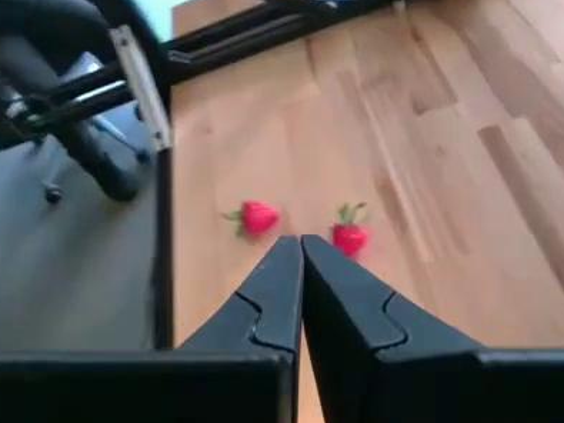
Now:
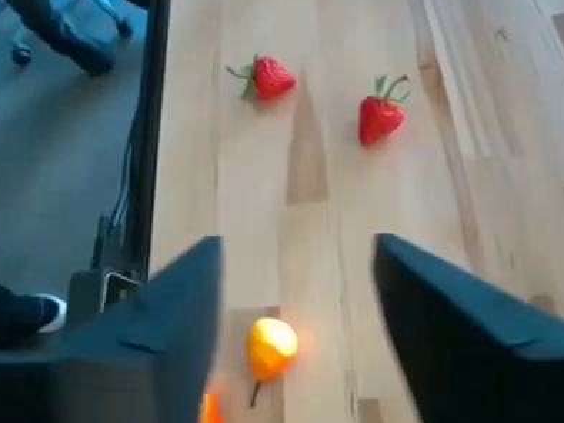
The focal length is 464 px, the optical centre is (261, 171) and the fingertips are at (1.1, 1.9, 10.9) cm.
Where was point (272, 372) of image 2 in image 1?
out of view
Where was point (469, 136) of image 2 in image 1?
[424, 243]
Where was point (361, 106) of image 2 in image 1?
[332, 231]
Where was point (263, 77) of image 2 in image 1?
[250, 219]
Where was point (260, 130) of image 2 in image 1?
[254, 259]
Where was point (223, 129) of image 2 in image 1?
[224, 263]
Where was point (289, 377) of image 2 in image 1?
out of view
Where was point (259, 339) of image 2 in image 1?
out of view
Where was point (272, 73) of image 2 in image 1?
[257, 214]
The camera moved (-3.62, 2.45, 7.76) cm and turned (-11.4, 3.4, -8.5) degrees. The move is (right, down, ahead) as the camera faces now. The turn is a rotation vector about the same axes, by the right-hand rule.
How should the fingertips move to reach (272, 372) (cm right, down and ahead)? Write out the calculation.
Match in image 1: out of view, so can't triangulate
Depth by eye ≈ 26.7 cm
Right of the camera = (x - centre x) × depth / focal length = (272 - 261) × 26.7 / 464 = 0.6 cm
Down from the camera = (y - centre y) × depth / focal length = (372 - 171) × 26.7 / 464 = 11.6 cm
From the fingertips = (right, down, depth) - fingertips = (0.6, 11.6, 26.7) - (1.1, 1.9, 10.9) = (-0.5, 9.7, 15.8) cm
Between the fingers? no
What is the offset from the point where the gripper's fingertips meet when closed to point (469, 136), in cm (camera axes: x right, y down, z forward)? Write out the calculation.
Match in image 1: (424, 243)
Lens distortion: small
Without the rotation = (424, 243) rotated by (11.4, -3.4, 8.5) degrees = (386, 170)
Parallax in x = 386 - 469 = -83 px
Pixels from centre = 386 - 261 = 125 px
Depth = (focal length × move right - pixels from centre × move ahead) / parallax = (464 × (-3.62) - 125 × 7.76) / (-83) = (-1679.68 - 970) / (-83) = -2649.68 / (-83) = 31.9 cm
Right of the camera = (x - centre x) × depth / focal length = (469 - 261) × 31.9 / 464 = 14.3 cm
Down from the camera = (y - centre y) × depth / focal length = (136 - 171) × 31.9 / 464 = -2.4 cm
From the fingertips = (right, down, depth) - fingertips = (14.3, -2.4, 31.9) - (1.1, 1.9, 10.9) = (13.2, -4.3, 21.0) cm
Between the fingers? no
